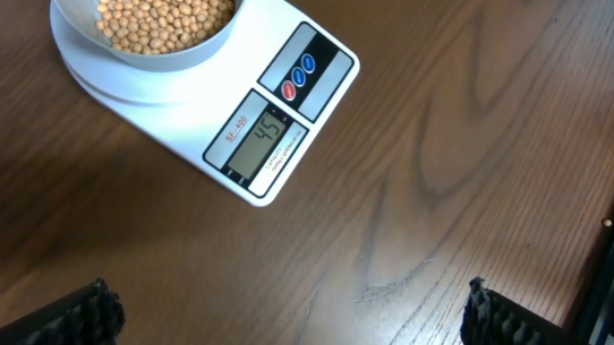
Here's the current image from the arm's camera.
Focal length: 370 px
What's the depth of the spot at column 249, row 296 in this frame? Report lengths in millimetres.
274 millimetres
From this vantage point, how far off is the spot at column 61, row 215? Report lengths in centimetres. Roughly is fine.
26 centimetres
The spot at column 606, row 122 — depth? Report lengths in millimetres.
362 millimetres
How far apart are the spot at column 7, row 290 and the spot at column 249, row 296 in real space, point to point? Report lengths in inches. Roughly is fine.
7 inches
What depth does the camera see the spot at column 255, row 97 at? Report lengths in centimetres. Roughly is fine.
28 centimetres
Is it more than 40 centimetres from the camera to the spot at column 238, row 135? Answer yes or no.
no
